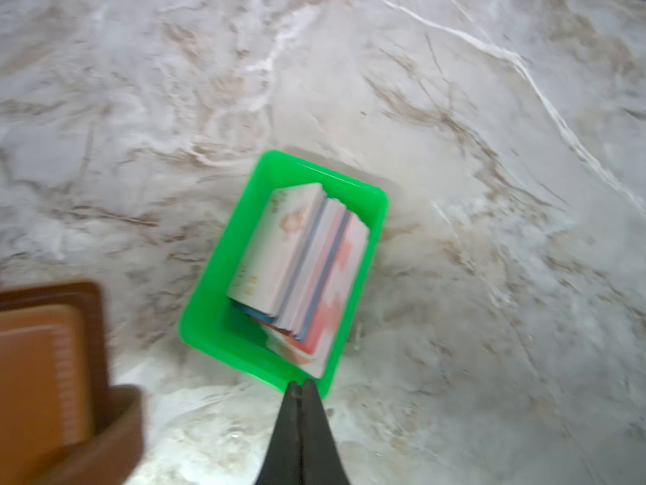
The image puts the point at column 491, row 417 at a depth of 18.9 cm.
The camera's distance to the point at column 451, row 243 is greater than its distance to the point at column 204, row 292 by 5.6 cm.
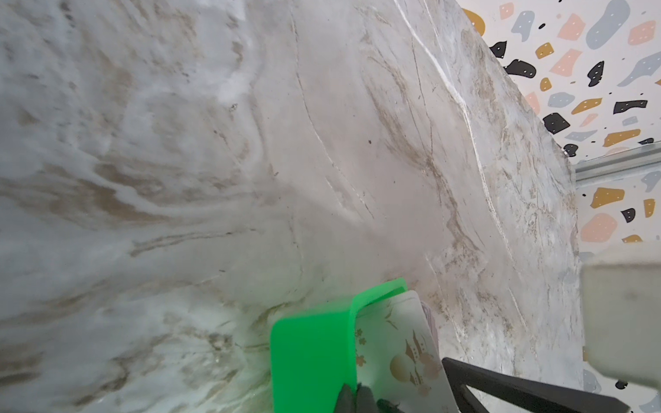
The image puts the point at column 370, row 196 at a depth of 21.3 cm.
